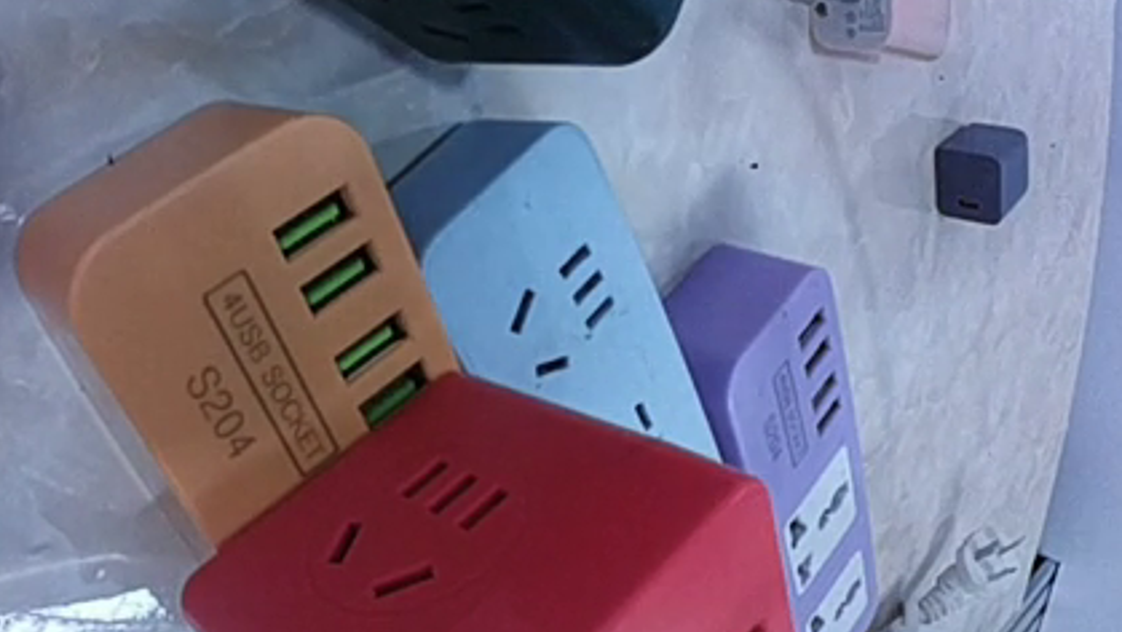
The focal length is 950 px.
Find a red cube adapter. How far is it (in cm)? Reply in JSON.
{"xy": [518, 593], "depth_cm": 10.4}
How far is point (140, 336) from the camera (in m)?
0.12
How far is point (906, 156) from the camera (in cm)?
29.8
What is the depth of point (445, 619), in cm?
10.5
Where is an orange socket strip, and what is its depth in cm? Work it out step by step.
Pixel: (231, 279)
Edge pixels: (107, 392), (384, 189)
Apparent span = √((384 - 107)² + (392 - 189)²) = 343 px
Physical span ≈ 4.7 cm
Distance = focal length × physical span / apparent span = 950 × 4.7 / 343 = 13.0 cm
